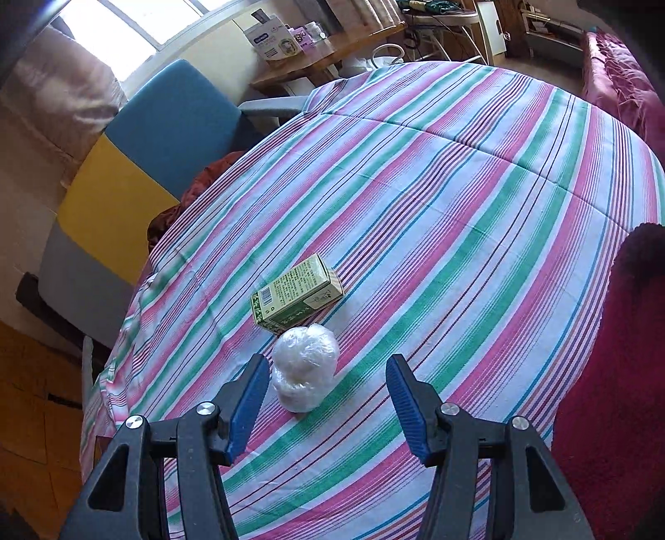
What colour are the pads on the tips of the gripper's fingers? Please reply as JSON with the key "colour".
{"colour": "blue"}
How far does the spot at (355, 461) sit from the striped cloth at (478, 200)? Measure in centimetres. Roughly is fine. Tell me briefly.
Straight line: 23 centimeters.
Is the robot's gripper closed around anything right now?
No, it's open.
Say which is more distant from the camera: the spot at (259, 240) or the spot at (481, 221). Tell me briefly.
The spot at (259, 240), it's more distant.
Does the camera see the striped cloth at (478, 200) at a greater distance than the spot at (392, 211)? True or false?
False.
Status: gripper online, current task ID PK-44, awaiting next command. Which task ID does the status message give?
PK-44
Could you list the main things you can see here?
Small box, plastic-wrapped bundle, bed, chair, ironing board, gripper
